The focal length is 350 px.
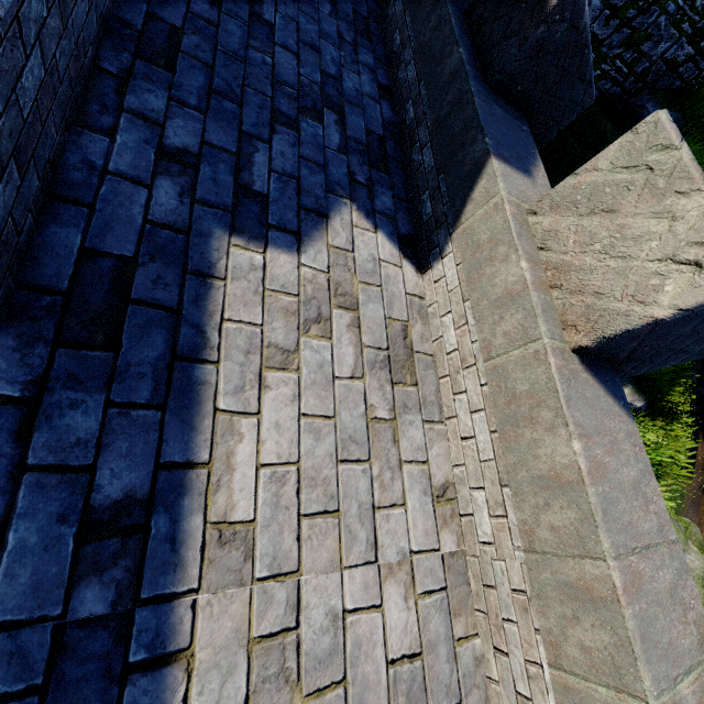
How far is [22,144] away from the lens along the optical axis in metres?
1.69

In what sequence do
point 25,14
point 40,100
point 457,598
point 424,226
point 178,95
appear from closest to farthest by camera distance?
point 25,14, point 40,100, point 457,598, point 178,95, point 424,226

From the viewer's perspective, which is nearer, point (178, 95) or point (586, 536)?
point (586, 536)

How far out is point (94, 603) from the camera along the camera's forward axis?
162cm

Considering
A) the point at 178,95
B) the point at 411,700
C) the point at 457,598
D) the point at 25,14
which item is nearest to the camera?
the point at 25,14

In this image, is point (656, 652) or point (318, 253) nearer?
point (656, 652)

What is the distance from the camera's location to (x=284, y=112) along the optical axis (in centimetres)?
353

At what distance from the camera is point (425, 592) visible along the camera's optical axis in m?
2.43

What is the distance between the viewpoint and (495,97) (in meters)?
3.68

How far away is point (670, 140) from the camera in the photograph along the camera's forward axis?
7.18 ft

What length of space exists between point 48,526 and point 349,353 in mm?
2010

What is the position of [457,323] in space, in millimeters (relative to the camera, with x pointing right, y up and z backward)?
(945, 252, -3166)

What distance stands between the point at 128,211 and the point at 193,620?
2457 mm

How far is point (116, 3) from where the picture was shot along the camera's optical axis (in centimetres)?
290

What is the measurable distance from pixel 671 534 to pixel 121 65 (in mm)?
5244

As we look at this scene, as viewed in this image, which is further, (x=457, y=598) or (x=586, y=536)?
(x=457, y=598)

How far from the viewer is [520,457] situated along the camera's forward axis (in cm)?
245

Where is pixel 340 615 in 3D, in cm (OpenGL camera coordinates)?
(-7, -158, -211)

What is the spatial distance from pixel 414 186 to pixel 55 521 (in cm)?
418

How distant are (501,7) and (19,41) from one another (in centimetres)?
427

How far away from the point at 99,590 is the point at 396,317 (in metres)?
2.70

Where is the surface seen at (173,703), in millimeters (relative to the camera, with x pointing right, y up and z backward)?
(-826, -1623, -1626)

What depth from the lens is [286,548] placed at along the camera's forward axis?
210cm
